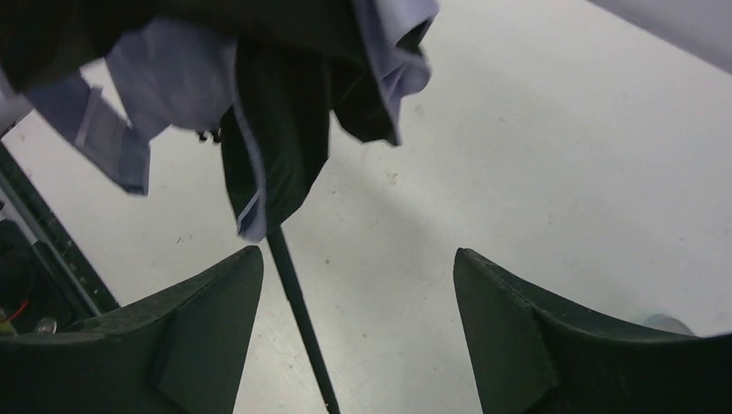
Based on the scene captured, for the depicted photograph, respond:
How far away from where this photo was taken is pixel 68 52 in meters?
0.080

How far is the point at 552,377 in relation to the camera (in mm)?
74

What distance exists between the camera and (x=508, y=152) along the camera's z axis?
0.462 m

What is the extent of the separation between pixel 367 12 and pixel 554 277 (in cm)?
38.6

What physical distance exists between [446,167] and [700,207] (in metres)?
0.271

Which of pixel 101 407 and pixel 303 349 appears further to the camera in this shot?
pixel 303 349

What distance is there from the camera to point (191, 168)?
20.83 inches

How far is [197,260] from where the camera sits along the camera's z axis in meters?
0.486

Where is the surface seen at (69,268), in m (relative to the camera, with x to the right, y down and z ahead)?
(-0.400, 0.082, 0.515)

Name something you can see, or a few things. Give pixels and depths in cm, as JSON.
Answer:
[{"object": "canopy", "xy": [275, 128], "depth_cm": 11.6}]

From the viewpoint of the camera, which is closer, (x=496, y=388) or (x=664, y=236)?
(x=496, y=388)

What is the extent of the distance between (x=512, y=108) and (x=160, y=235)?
48.0 centimetres

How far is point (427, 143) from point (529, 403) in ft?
1.375

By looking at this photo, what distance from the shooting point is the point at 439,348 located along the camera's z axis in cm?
41.1

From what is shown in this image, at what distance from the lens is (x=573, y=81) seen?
47.6 cm

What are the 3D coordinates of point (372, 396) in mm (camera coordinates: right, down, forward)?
(7, 201, 407)

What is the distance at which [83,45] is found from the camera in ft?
0.268

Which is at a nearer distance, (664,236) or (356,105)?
(356,105)
